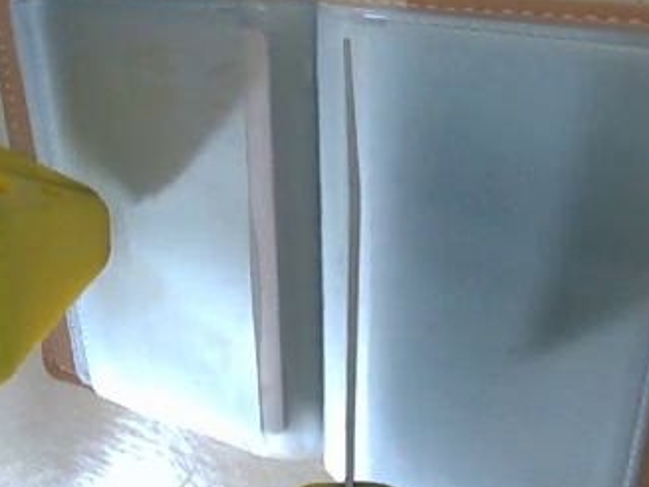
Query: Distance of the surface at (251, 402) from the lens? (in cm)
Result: roughly 16.7 cm
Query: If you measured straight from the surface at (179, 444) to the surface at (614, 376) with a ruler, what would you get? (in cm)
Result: roughly 12.1 cm
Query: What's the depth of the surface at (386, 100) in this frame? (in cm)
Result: roughly 12.5 cm
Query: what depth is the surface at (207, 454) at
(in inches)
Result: roughly 7.9 in
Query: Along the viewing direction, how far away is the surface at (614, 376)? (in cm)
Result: roughly 12.3 cm
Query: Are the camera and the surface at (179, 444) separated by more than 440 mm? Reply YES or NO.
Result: NO
